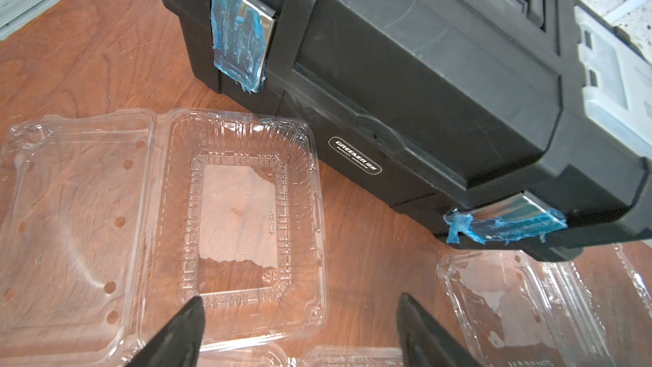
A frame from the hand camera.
> For alignment with the empty container at (239, 219), what lateral step should the arm take?
65 mm to the left
> How far does the TCP still need to travel forward to reach the level of the empty container at (239, 219)?
approx. 127 mm
